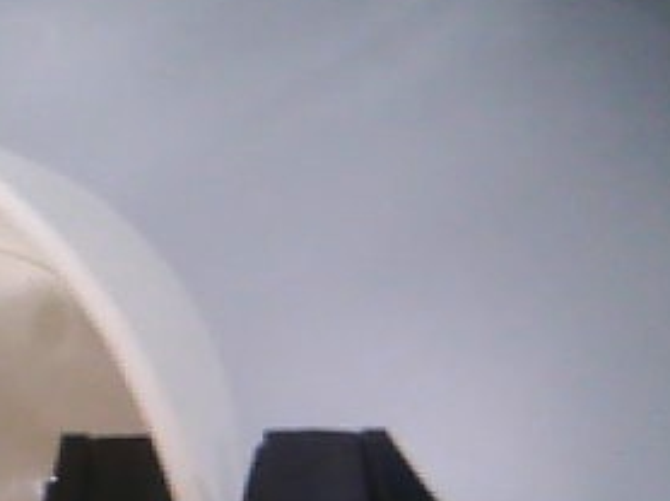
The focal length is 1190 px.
Range to pixel (138, 140), in m? Answer: around 1.43 metres
Tell me how far into the scene pixel (369, 95) sits, measured from the camera. I need it in m. Answer: around 1.48 metres
Can you tell how far pixel (292, 109) is from the camera, in m? Answer: around 1.47 metres
